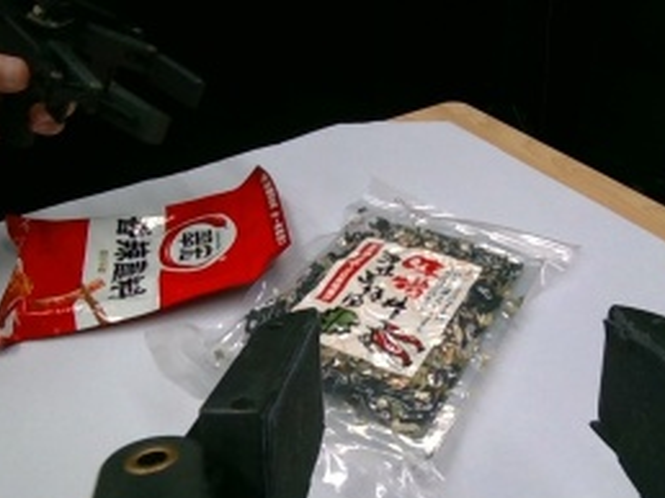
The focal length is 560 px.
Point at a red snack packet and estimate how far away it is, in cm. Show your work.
Position in the image: (106, 269)
Edge pixels: (8, 281), (282, 219)
Size in pixels = sqrt((282 - 8)^2 + (281 - 219)^2) = 281 px
True size: about 20.5 cm
Depth = focal length * true size / size in pixels = 560 * 20.5 / 281 = 40.9 cm
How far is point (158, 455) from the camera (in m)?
0.065
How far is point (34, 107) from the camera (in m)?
0.392
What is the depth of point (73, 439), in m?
0.329
